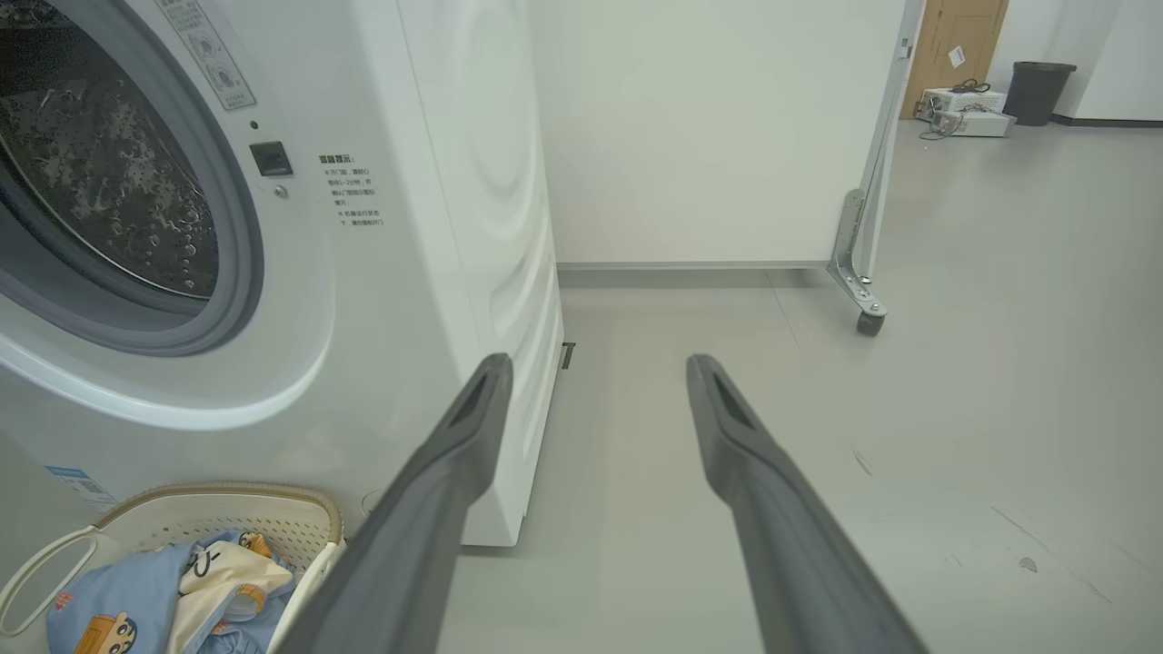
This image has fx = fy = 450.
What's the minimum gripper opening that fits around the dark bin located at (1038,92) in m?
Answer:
0.23
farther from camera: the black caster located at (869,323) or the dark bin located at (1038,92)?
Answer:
dark bin
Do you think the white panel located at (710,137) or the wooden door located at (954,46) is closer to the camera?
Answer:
white panel
